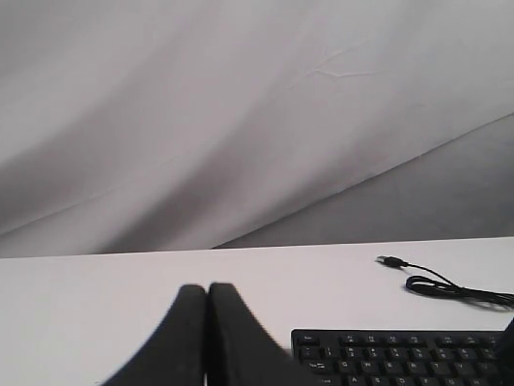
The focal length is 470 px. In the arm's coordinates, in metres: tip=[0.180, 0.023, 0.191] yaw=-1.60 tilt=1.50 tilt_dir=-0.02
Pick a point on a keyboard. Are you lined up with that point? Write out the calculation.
Keyboard: pixel (398, 371)
Where the gripper would land if it went straight down: below the picture
Error right in the picture ~ 0.121 m
Error up in the picture ~ 0.158 m
Picture right, in the arm's axes = (cos(yaw), sin(yaw)) = (cos(-1.60), sin(-1.60)) = (-0.029, -1.000)
Picture up, in the arm's axes = (-sin(yaw), cos(yaw)) = (1.000, -0.029)
Move = error right * picture right + error up * picture up = 0.121 * (-0.029, -1.000) + 0.158 * (1.000, -0.029) = (0.154, -0.126) m
Target = tip + move = (0.180, 0.023) + (0.154, -0.126) = (0.334, -0.103) m
Length of the move = sqrt(0.154**2 + (-0.126)**2) = 0.199 m
Lined up (within 0.02 m)? 0.199 >= 0.02, so no
